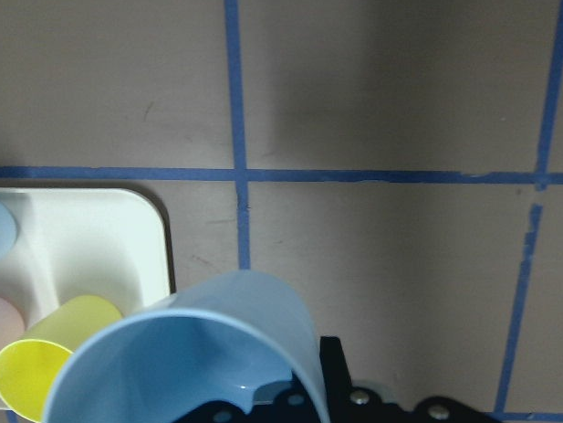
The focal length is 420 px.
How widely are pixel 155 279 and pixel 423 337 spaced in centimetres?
24.6

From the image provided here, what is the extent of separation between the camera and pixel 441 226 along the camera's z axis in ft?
1.152

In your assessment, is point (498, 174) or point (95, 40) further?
point (498, 174)

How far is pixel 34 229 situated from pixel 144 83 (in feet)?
0.516

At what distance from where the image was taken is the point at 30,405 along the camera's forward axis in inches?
12.37

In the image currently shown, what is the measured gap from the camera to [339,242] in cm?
35.8

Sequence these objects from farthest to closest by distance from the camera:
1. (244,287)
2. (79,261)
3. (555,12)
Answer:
(79,261)
(555,12)
(244,287)

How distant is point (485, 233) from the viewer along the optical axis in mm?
352

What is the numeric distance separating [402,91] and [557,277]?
213 mm

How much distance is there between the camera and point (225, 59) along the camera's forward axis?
31.4 centimetres

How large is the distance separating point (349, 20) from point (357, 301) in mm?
230

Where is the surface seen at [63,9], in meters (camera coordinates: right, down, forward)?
(-0.158, -0.146, 0.306)

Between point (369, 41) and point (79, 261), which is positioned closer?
point (369, 41)

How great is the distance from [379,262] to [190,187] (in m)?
0.171

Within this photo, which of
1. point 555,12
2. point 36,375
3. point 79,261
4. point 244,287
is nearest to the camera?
point 244,287

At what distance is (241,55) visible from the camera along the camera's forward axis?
0.313 meters

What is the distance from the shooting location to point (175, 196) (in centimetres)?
34.8

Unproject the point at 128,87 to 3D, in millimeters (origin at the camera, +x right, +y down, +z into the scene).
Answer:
(-116, -94, 321)

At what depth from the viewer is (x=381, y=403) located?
0.369ft

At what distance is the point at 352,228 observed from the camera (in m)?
0.354

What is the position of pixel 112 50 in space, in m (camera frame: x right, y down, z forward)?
(-0.125, -0.119, 0.314)

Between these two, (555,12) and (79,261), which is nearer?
(555,12)

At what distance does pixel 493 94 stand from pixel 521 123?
0.108 feet
